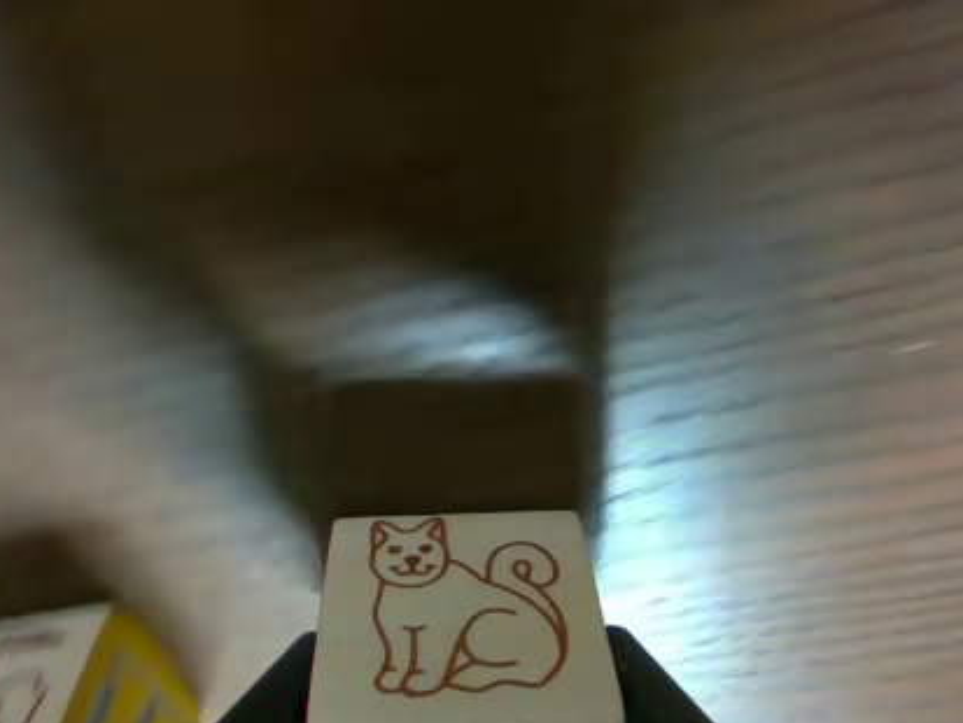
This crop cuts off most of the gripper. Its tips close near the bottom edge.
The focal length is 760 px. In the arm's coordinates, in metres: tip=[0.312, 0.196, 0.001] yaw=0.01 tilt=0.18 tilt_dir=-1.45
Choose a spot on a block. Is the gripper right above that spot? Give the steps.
Block: pixel (467, 719)
Where the gripper would land: (450, 694)
Error right in the image ≈ 0.001 m
Error up in the image ≈ 0.014 m (measured parallel to the ground, though from here the point appears below the landing spot)
Image right, in the arm's axes = (cos(yaw), sin(yaw)) = (cos(0.01), sin(0.01)) = (1.000, 0.010)
Image up, in the arm's axes = (-sin(yaw), cos(yaw)) = (-0.010, 1.000)
Move = error right × image right + error up × image up = 0.001 × (1.000, 0.010) + 0.014 × (-0.010, 1.000) = (0.001, 0.014) m
New position = tip + move = (0.312, 0.196) + (0.001, 0.014) = (0.313, 0.210) m
Distance to move = √(0.001² + 0.014²) = 0.014 m
Lined up (within 0.02 m)? 0.014 < 0.02, so yes
